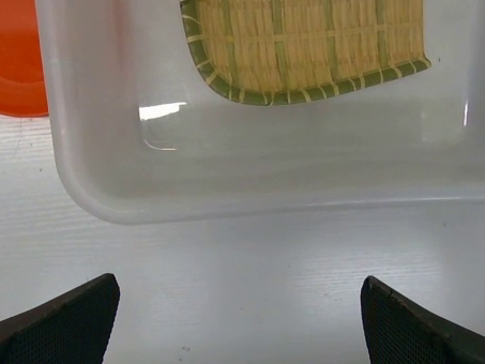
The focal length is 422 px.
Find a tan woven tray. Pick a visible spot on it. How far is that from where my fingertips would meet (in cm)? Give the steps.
Where the fingertips would meet: at (236, 282), depth ~ 14.9 cm
Tan woven tray: at (307, 28), depth ~ 36.6 cm
Forward = object depth - fingertip depth = 36.6 - 14.9 = 21.7 cm
Right of the fingertips ~ 5.3 cm
Down from the fingertips ~ -19.8 cm
Total distance = sqrt(forward**2 + right**2 + down**2) = sqrt(21.7**2 + 5.3**2 + (-19.8)**2) = 29.8 cm
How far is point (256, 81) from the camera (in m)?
0.36
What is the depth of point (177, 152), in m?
0.39
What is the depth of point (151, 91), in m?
0.37
